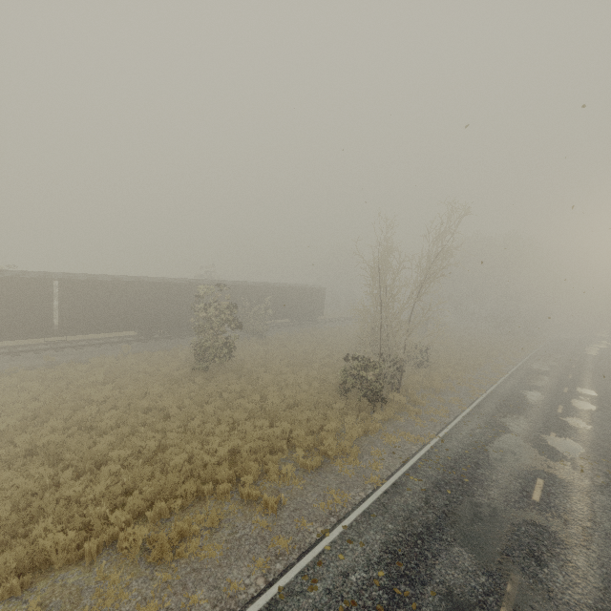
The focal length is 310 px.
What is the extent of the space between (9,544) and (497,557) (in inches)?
463

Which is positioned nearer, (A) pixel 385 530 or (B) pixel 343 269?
(A) pixel 385 530

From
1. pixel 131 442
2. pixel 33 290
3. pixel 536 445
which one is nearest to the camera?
pixel 131 442

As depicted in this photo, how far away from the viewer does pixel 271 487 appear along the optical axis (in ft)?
31.8

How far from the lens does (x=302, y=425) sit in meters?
12.9

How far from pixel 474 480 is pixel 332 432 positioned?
5305mm

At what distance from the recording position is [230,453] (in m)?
11.5

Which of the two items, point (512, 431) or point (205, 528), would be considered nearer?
point (205, 528)

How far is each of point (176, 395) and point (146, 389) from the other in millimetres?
1576

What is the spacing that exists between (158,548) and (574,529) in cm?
1108

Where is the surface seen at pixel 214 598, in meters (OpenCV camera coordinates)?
(-1.89, 6.05, 6.32)

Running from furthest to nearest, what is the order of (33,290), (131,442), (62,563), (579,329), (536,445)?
1. (579,329)
2. (33,290)
3. (536,445)
4. (131,442)
5. (62,563)

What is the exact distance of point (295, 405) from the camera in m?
16.1

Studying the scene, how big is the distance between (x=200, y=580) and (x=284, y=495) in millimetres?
3204

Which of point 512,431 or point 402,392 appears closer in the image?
point 512,431

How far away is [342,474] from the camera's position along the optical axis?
1065 centimetres

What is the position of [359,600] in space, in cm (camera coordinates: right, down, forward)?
(111, 606, 627)

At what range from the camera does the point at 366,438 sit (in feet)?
43.1

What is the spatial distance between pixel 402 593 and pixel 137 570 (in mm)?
5769

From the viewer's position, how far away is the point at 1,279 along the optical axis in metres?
16.9

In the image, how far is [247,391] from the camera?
16156mm

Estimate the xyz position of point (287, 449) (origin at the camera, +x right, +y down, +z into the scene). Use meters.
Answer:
(-0.70, 5.68, 12.07)

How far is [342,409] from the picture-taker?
1555cm
